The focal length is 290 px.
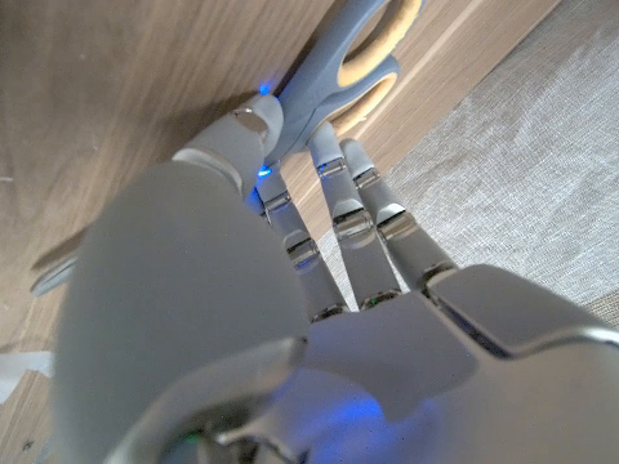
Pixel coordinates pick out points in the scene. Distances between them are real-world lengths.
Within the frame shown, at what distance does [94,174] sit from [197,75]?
0.036 m

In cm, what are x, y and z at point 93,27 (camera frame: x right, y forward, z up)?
(-4.0, 5.2, 3.5)

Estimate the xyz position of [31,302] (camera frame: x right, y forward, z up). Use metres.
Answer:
(-0.092, 0.089, -0.021)

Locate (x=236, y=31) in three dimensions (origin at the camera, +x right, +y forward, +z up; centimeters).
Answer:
(-1.8, 7.0, 4.5)

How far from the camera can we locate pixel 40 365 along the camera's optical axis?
0.120 metres

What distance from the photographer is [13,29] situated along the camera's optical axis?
4.5 cm

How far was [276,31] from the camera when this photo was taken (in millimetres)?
78

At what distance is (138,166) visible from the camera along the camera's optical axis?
0.079 meters

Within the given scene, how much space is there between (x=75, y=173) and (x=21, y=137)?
0.013 m

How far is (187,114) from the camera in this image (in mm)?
78

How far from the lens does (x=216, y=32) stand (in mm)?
67

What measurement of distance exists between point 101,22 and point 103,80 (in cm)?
1.0

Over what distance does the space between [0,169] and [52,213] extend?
0.054 feet

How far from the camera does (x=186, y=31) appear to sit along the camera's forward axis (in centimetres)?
6.2

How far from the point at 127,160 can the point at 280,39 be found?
0.171 feet

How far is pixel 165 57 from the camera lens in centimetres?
6.3

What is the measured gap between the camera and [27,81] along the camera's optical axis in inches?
2.01

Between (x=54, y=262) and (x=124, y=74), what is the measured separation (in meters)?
0.060
